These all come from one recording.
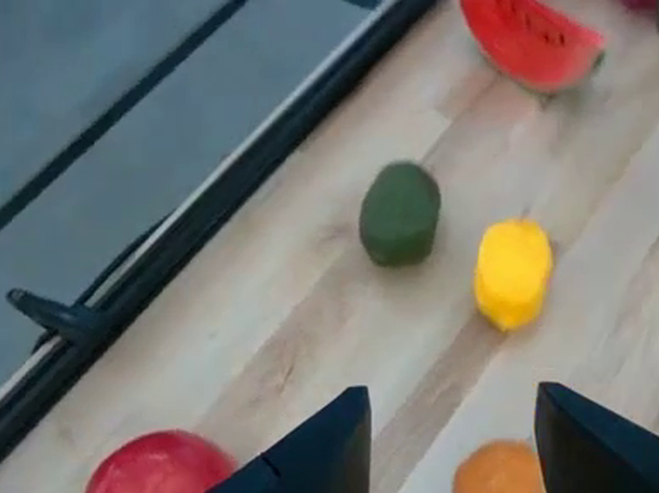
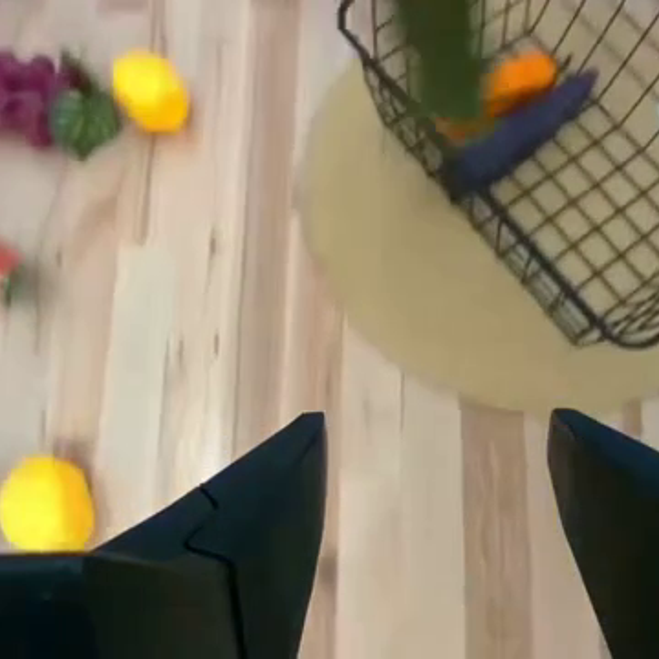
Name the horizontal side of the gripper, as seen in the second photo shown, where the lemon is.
Left
